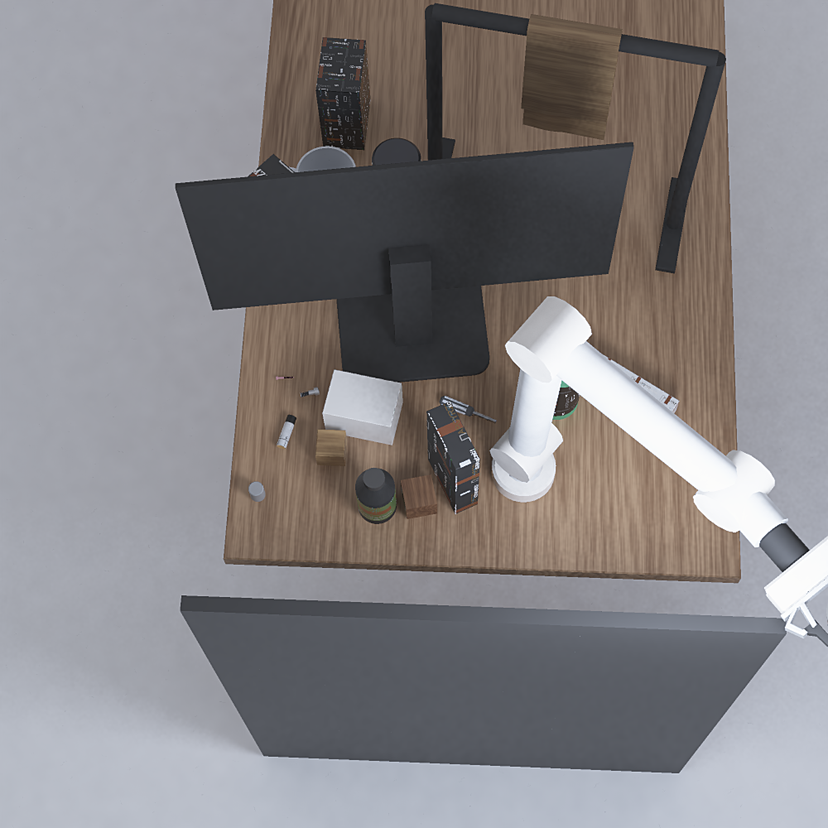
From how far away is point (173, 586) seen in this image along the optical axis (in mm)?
3162

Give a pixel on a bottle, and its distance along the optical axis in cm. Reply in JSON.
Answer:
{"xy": [376, 495], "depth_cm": 230.1}

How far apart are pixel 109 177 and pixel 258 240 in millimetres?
1402

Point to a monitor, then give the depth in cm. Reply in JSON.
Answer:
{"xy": [408, 245], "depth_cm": 224.0}

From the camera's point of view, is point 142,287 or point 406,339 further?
point 142,287

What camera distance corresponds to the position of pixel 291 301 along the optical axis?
2.366 m

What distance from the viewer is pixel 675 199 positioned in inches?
97.03

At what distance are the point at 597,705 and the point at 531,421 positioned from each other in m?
0.571

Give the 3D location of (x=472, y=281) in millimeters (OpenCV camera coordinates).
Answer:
(83, -187, 2361)

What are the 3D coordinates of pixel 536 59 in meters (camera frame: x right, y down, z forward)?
(0.161, -0.468, 2.195)

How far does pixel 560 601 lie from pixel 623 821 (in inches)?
16.53

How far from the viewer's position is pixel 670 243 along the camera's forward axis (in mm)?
2534

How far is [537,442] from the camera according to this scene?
2.222 m

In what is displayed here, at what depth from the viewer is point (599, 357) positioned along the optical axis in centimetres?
196.3

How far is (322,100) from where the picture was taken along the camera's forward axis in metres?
2.492

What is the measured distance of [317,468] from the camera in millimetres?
2422

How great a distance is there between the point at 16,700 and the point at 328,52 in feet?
4.492

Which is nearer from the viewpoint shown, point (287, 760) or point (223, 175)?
point (287, 760)

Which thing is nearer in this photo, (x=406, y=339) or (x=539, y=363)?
(x=539, y=363)
